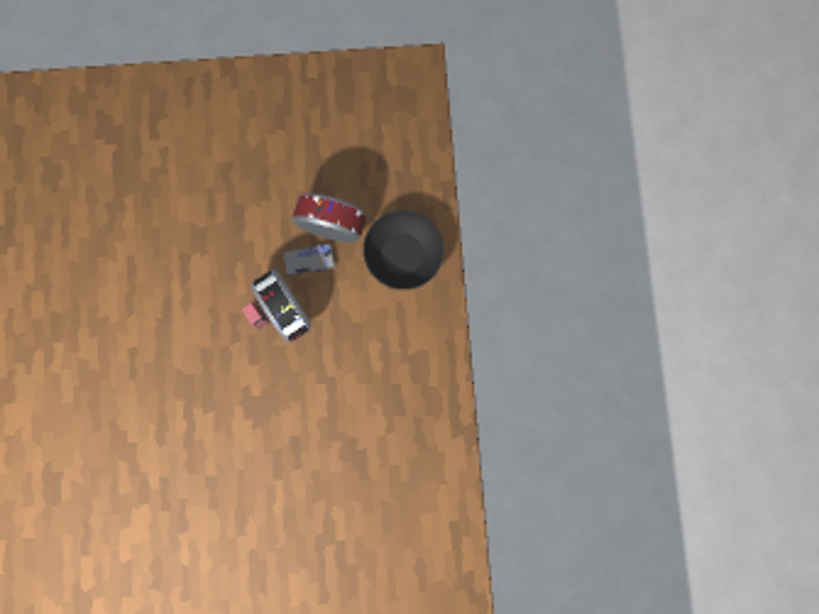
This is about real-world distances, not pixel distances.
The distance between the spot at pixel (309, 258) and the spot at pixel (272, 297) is 9.8 centimetres.
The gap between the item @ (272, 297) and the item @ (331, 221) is 6.1 centimetres.
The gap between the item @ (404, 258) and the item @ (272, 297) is 9.3 centimetres.
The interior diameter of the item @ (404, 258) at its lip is 9.5 centimetres.
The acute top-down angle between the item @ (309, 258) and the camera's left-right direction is 11°.
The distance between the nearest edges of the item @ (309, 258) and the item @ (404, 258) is 4.1 centimetres.
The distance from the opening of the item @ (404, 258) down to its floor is 3.0 centimetres.
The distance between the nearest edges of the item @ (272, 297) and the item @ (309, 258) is 1.0 centimetres.
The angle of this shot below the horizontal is 84°.
